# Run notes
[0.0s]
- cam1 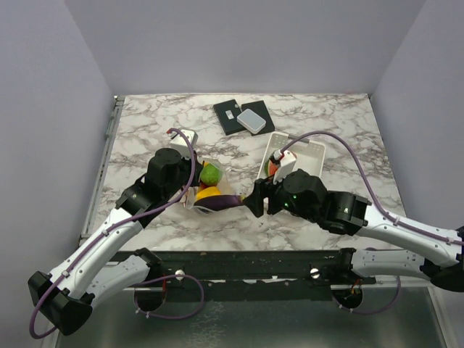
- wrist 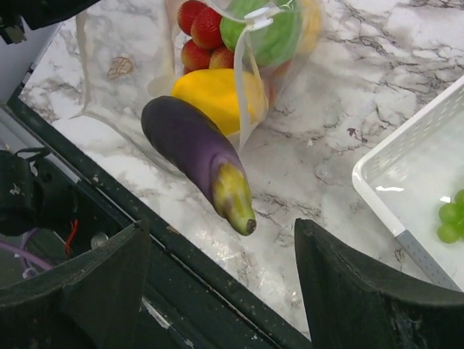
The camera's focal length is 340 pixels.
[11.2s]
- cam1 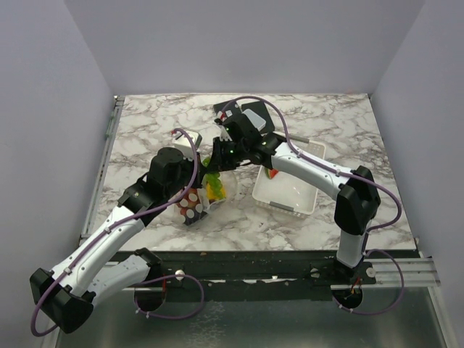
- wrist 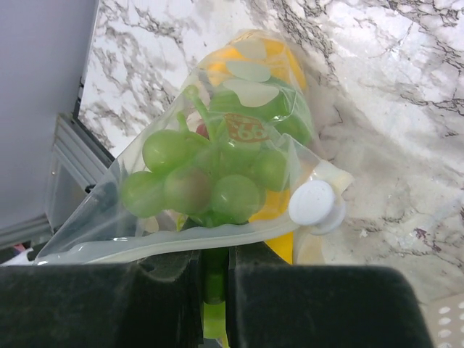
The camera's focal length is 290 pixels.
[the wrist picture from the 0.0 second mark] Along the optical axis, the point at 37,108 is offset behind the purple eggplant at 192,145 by 34.4 cm.
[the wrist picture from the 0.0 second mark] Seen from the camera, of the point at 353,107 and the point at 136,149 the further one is the point at 136,149.
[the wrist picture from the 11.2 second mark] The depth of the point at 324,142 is 27.6 cm.
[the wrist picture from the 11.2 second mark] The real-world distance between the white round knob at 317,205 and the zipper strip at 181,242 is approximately 5.0 cm.
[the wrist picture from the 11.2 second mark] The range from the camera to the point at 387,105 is 24.0 cm.
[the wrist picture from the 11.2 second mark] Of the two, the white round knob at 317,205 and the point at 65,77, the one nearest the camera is the white round knob at 317,205.
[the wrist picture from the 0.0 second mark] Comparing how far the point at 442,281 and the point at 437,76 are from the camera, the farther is the point at 437,76.
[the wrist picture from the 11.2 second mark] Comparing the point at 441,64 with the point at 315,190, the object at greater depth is the point at 441,64.
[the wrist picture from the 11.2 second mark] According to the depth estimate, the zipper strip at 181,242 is 9.3 cm from the camera.
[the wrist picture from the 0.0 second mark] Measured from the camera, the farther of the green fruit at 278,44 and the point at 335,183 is the point at 335,183.
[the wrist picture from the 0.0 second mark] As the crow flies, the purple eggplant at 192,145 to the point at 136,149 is 27.2 cm.
